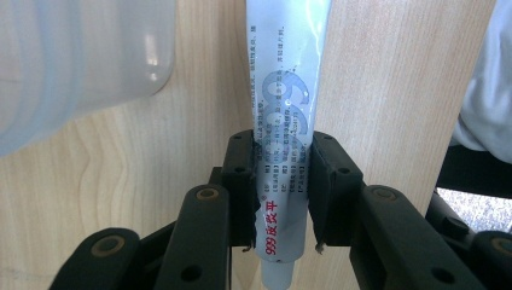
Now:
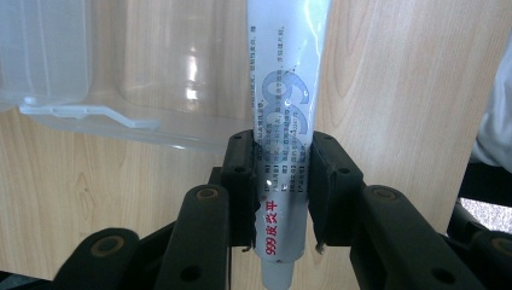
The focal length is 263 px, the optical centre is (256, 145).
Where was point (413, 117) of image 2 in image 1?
[369, 85]
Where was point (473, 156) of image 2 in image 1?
[454, 138]
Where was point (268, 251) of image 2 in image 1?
moved
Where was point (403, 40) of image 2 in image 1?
out of view
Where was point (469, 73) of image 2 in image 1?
[452, 11]
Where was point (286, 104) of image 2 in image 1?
moved
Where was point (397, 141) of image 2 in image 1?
[347, 122]
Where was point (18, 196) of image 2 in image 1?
out of view
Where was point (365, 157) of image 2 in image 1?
hidden
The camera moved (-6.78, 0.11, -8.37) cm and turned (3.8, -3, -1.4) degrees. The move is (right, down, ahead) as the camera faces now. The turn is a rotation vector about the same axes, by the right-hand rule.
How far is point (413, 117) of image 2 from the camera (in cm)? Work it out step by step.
Same point in image 1: (369, 85)
Lens distortion: small
Corrected for the turn = (369, 85) rotated by (-3.8, 3, 1.4) degrees = (385, 105)
Disparity in x = 385 − 413 = -28 px
Pixels from centre = 385 − 256 = 129 px
Depth = (focal length × move right − pixels from centre × move ahead) ÷ disparity = (263 × (-6.78) − 129 × (-8.37)) ÷ (-28) = (-1783.14 − (-1079.73)) ÷ (-28) = -703.41 ÷ (-28) = 25.1 cm
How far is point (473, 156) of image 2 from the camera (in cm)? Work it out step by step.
Same point in image 1: (454, 138)
Lens distortion: small
Corrected for the turn = (454, 138) rotated by (-3.8, 3, 1.4) degrees = (477, 161)
Disparity in y = 161 − 156 = 5 px, too small to triangulate
Depth ≈ 31.4 cm
